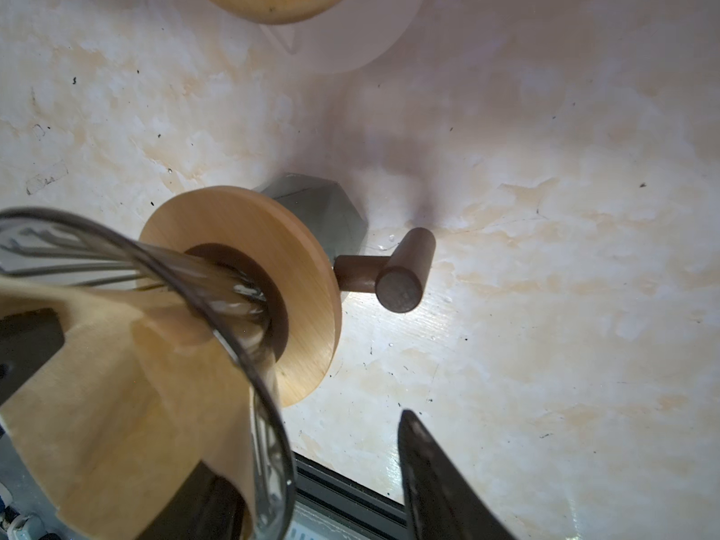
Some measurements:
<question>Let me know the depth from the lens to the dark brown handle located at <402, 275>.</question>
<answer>About 5 inches.</answer>
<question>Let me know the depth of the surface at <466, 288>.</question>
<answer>About 9 inches.</answer>
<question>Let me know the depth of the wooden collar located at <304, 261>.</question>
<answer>About 4 inches.</answer>
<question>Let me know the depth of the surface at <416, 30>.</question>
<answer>About 7 inches.</answer>
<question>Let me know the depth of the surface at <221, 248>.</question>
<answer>About 5 inches.</answer>
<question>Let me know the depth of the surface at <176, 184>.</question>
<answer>About 9 inches.</answer>
